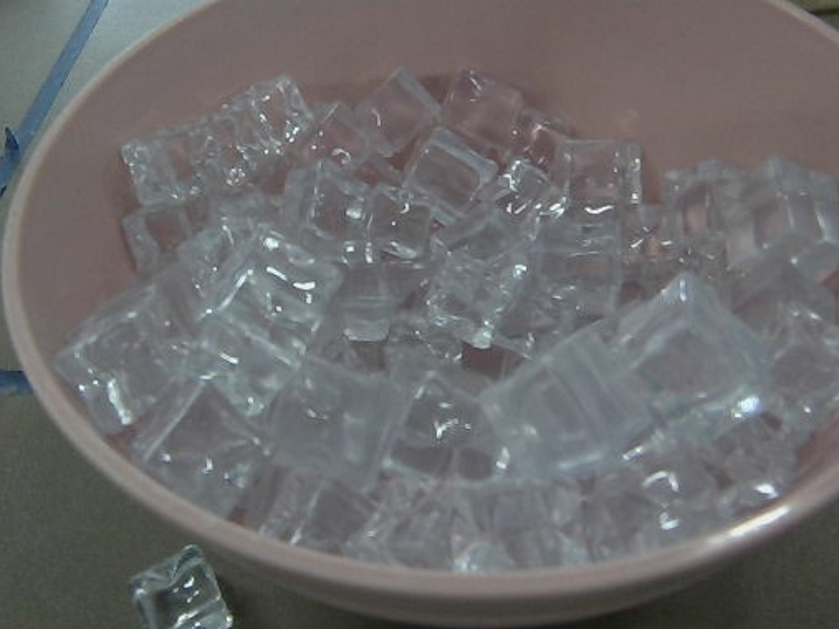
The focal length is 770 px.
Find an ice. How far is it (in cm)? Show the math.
Position in the image: (177, 598)
Endpoints: (142, 619), (217, 585)
Span in the image = √((217 - 142)² + (619 - 585)²) = 82 px
True span ≈ 2.0 cm
Distance from the camera = focal length · true span / span in the image = 770 · 2.0 / 82 = 18.8 cm
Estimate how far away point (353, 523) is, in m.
0.146
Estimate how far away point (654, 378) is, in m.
0.152
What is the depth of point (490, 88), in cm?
24.7
